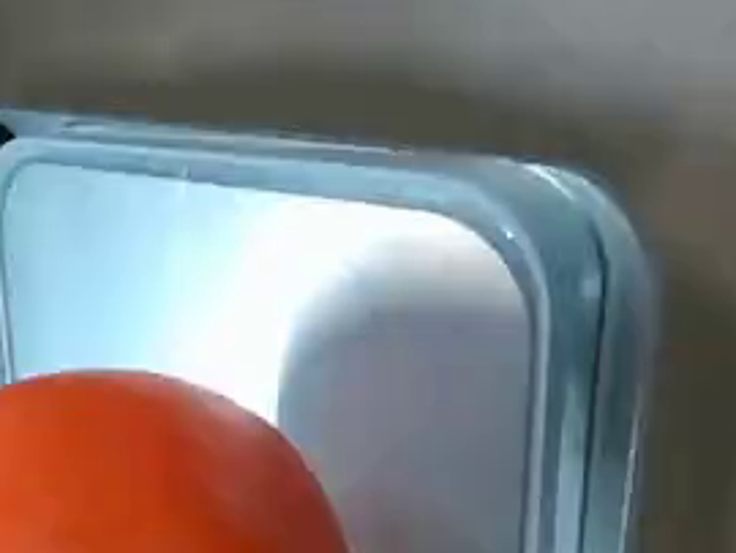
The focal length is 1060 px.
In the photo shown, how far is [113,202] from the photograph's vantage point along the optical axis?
21.3 cm

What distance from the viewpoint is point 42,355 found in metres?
0.241

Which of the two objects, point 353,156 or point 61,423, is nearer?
point 61,423

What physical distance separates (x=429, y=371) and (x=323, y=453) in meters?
0.031

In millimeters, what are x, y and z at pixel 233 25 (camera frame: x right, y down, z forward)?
(-30, -54, 231)

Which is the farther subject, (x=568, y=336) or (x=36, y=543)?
(x=568, y=336)

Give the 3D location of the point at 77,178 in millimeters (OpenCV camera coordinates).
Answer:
(-61, -21, 218)

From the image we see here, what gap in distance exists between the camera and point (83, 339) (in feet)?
0.754

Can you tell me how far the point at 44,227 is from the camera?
0.229m

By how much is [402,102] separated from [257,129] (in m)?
0.038

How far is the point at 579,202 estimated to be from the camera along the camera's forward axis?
16.8 cm

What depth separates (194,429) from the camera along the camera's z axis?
0.131 metres

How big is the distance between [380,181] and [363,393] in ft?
0.123

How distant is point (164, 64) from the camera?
246 mm

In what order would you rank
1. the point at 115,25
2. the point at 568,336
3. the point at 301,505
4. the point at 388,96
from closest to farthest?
1. the point at 301,505
2. the point at 568,336
3. the point at 388,96
4. the point at 115,25

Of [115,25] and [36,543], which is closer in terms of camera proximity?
[36,543]

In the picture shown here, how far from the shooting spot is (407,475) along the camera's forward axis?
0.183 metres

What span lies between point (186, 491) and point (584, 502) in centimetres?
7.7

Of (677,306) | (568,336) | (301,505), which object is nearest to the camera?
(301,505)

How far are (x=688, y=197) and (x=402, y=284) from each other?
0.048 metres

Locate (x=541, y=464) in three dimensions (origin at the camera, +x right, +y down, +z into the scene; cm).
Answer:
(2.6, 2.9, 16.8)

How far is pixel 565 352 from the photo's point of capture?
0.538 ft
